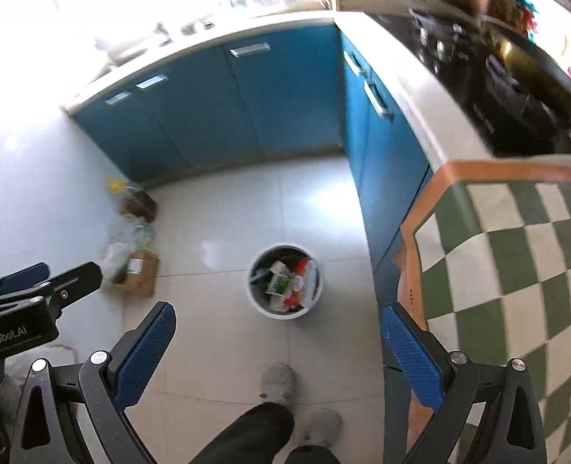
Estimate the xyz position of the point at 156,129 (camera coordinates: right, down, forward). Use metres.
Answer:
(-0.599, -0.480, 0.981)

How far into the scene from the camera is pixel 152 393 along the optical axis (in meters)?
0.862

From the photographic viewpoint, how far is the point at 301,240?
1.066 metres

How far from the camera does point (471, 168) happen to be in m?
0.259

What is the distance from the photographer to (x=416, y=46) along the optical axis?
42.2 centimetres

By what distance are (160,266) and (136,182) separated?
576mm

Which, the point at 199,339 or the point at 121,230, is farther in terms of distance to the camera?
the point at 121,230

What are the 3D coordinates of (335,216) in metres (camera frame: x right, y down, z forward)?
(0.220, -0.067, 1.083)

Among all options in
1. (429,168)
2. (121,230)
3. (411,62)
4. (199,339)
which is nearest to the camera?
(429,168)

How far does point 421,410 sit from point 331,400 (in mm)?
604

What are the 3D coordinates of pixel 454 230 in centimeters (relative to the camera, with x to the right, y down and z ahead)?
(21.2, -0.2, 26.0)

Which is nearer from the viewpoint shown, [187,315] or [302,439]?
[302,439]

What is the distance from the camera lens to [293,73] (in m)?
0.813

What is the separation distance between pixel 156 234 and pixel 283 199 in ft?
2.304

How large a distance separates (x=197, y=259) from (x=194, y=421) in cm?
76.3

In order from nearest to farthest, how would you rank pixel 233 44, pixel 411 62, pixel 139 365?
pixel 139 365, pixel 411 62, pixel 233 44

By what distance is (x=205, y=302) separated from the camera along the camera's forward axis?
101.7 centimetres

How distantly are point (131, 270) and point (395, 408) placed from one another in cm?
119.7

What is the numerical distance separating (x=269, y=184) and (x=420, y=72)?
0.917 metres

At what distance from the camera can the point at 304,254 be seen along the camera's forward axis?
31.78 inches

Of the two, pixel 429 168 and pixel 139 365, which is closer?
pixel 139 365

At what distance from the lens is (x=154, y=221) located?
1.250 metres

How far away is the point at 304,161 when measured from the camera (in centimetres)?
123.9
